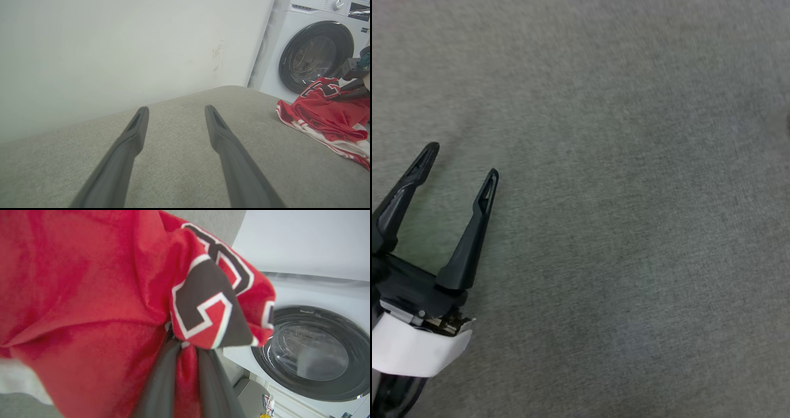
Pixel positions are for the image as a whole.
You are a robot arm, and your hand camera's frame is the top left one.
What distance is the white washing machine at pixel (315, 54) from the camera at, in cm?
It's about 94.5 cm away.
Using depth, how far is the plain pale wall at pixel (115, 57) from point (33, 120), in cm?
I'd say 25.6 cm.
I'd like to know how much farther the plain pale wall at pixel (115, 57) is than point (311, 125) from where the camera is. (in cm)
The plain pale wall at pixel (115, 57) is 11.4 cm farther back.
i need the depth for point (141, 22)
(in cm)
It's roughly 42.1 cm from the lens.
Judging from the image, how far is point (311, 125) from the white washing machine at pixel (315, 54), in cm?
Roughly 97.5 cm in a straight line.
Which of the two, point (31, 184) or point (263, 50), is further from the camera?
Farther: point (263, 50)
